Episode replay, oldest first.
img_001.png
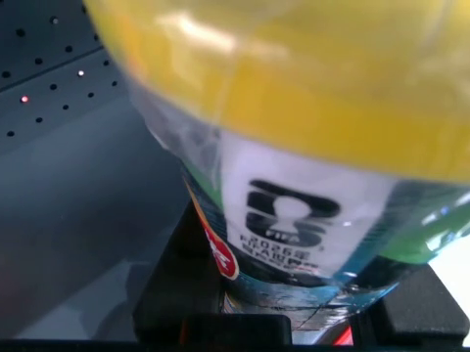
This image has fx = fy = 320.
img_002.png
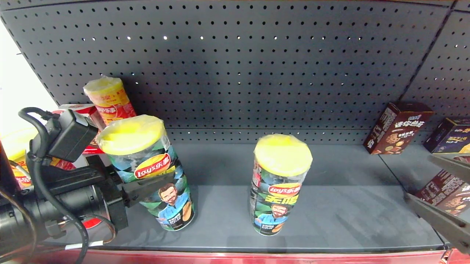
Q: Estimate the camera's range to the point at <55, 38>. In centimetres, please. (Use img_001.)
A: about 26.2 centimeters
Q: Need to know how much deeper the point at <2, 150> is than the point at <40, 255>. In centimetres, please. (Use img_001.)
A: about 4.1 centimeters
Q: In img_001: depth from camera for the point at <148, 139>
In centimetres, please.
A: about 30.3 centimeters
